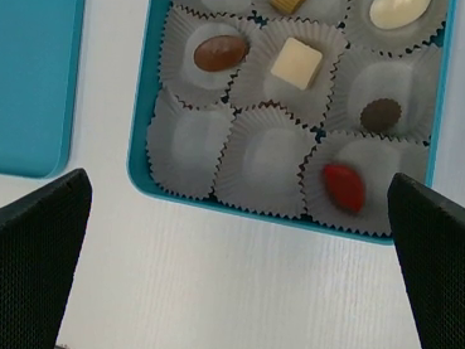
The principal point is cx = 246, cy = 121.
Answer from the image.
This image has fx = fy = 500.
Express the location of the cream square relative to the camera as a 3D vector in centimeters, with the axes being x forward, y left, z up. 32.3, -3.3, 3.6
